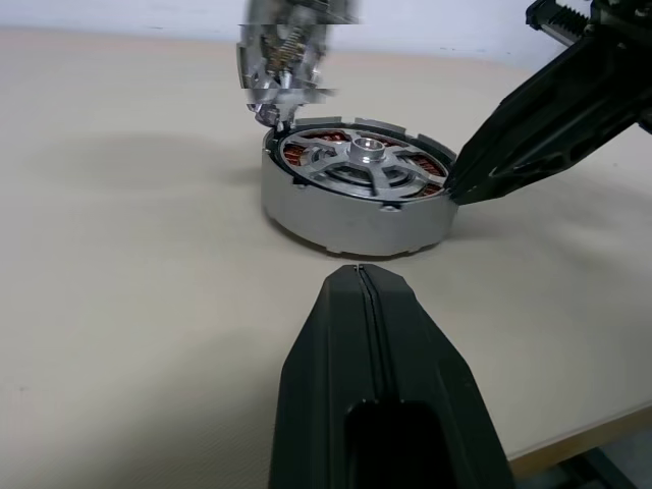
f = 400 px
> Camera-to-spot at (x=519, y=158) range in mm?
146
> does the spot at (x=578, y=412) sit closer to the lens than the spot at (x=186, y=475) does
Nope.
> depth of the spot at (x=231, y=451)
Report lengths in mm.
100
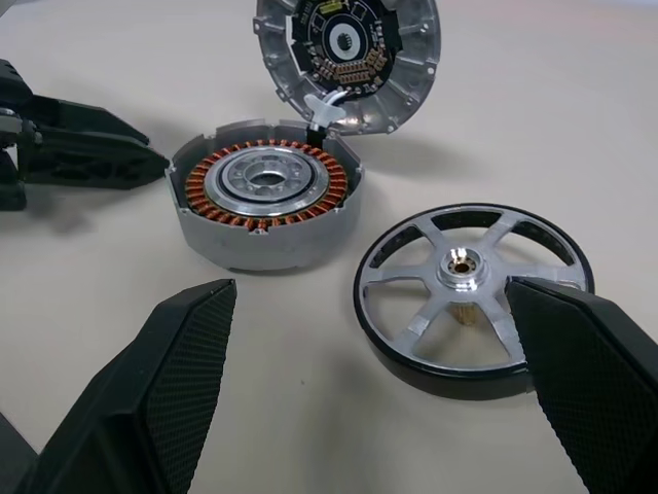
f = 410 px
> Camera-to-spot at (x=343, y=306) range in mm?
174
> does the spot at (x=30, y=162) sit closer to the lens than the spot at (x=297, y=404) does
Nope.
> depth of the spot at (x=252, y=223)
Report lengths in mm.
173
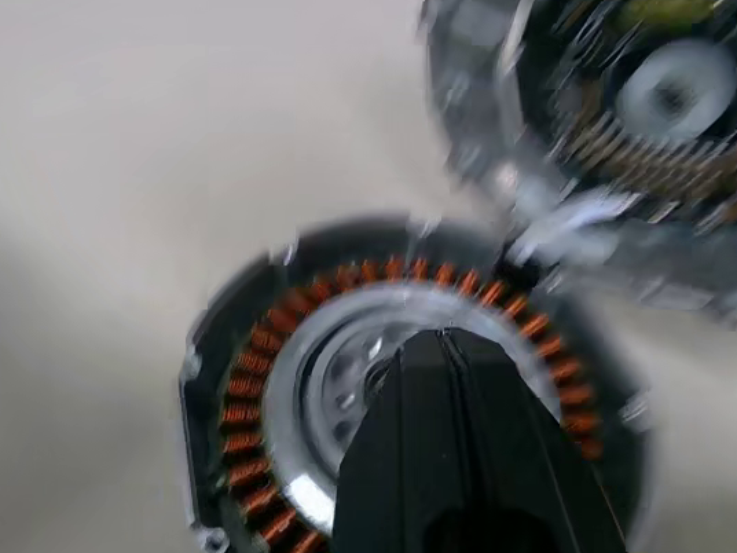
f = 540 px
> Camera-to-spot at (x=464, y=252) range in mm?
132
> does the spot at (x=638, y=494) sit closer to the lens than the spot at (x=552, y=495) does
Nope.
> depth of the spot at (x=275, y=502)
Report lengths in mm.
100
